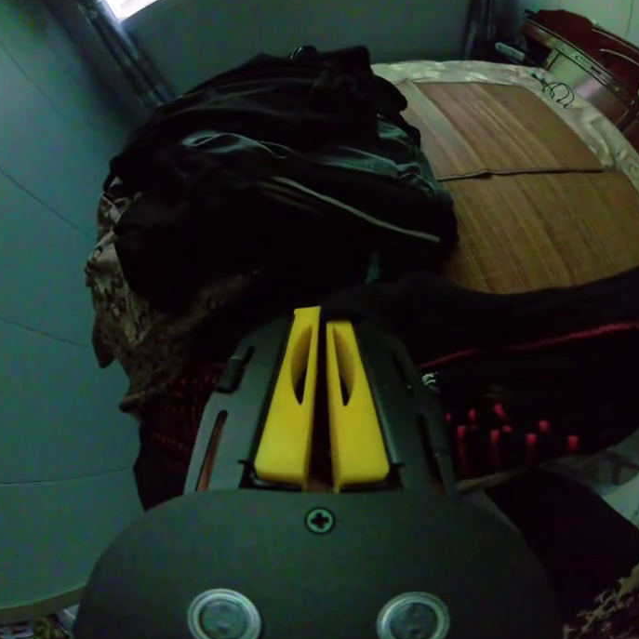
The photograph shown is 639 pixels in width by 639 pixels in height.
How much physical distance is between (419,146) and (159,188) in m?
0.995

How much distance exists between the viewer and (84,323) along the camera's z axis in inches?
46.07

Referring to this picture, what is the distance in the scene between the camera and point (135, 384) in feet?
2.164

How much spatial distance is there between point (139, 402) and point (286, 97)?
0.910 metres

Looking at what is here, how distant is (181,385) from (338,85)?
903 millimetres

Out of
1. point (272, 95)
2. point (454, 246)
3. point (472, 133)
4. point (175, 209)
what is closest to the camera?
point (175, 209)

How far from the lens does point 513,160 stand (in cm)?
83.0

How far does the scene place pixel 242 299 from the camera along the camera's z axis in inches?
21.40

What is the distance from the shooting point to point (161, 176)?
19.53 inches

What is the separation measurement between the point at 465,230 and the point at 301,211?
580mm

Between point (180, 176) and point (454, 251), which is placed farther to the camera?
point (454, 251)

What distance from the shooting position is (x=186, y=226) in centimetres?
45.8

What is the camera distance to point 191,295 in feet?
1.680

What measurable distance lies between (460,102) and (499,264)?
3.369 feet

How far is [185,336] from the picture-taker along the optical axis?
0.544m

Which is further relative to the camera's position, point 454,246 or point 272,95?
point 454,246

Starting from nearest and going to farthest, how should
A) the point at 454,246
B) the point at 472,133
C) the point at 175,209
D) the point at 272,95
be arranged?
1. the point at 175,209
2. the point at 272,95
3. the point at 454,246
4. the point at 472,133

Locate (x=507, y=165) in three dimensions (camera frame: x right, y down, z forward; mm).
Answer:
(803, -653, 827)

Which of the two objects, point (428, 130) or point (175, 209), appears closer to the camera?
point (175, 209)

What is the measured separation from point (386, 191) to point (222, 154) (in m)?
0.390

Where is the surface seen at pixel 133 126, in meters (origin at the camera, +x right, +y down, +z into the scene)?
(-1.772, -1.825, 1.683)

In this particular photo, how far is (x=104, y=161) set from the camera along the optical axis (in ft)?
4.709

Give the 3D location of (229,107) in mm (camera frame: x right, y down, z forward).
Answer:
(-224, -525, 498)
